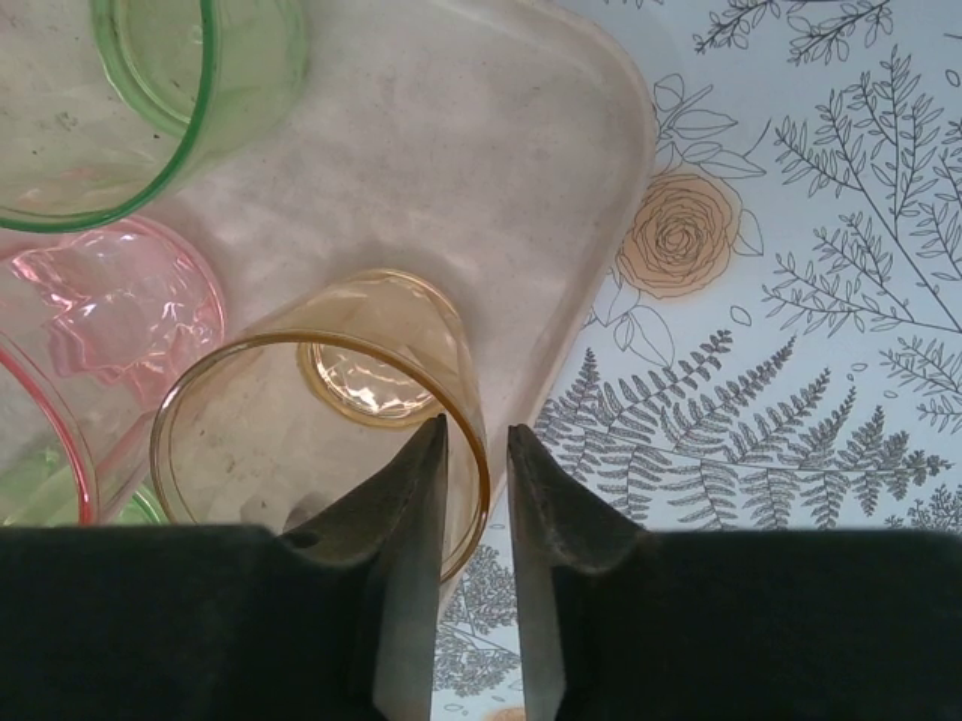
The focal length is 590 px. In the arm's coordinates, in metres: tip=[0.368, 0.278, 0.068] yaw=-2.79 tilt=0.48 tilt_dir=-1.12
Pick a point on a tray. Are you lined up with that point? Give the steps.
Tray: at (466, 146)
Where the gripper would land: (487, 355)
Offset right in the image ≈ -0.006 m
Offset up in the image ≈ 0.066 m
Image right, in the arm's axes = (cos(yaw), sin(yaw)) = (cos(-2.79), sin(-2.79)) = (-0.939, -0.344)
Image up, in the arm's axes = (-sin(yaw), cos(yaw)) = (0.344, -0.939)
Move = offset right * image right + offset up * image up = -0.006 * (-0.939, -0.344) + 0.066 * (0.344, -0.939) = (0.028, -0.060) m
Target = tip + move = (0.368, 0.278) + (0.028, -0.060) = (0.396, 0.218) m
Distance to move = sqrt(0.028^2 + (-0.060)^2) = 0.066 m
Lined up (within 0.02 m)? 0.066 >= 0.02, so no
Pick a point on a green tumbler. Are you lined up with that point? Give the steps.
Green tumbler: at (128, 96)
Where the gripper would land: (487, 355)
Offset right in the image ≈ -0.103 m
Offset up in the image ≈ 0.079 m
Image right, in the arm's axes = (cos(yaw), sin(yaw)) = (cos(-2.79), sin(-2.79)) = (-0.939, -0.344)
Image up, in the arm's axes = (-sin(yaw), cos(yaw)) = (0.344, -0.939)
Move = offset right * image right + offset up * image up = -0.103 * (-0.939, -0.344) + 0.079 * (0.344, -0.939) = (0.124, -0.039) m
Target = tip + move = (0.368, 0.278) + (0.124, -0.039) = (0.492, 0.239) m
Distance to move = sqrt(0.124^2 + (-0.039)^2) = 0.130 m
Lined up (within 0.02 m)? 0.130 >= 0.02, so no
